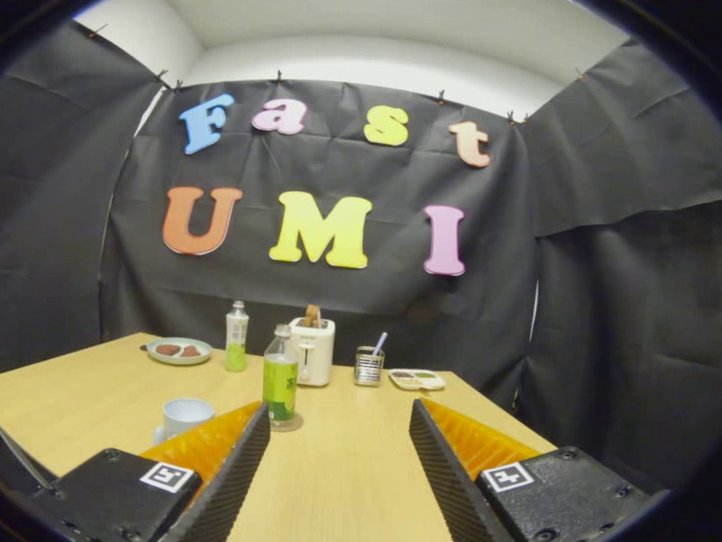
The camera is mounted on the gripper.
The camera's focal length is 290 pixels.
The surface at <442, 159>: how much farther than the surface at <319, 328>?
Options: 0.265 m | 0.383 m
0.383 m
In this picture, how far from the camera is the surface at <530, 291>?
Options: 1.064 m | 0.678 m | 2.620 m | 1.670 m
1.064 m
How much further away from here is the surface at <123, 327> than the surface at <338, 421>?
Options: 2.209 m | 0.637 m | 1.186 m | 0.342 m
0.342 m
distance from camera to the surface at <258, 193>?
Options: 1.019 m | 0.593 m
1.019 m
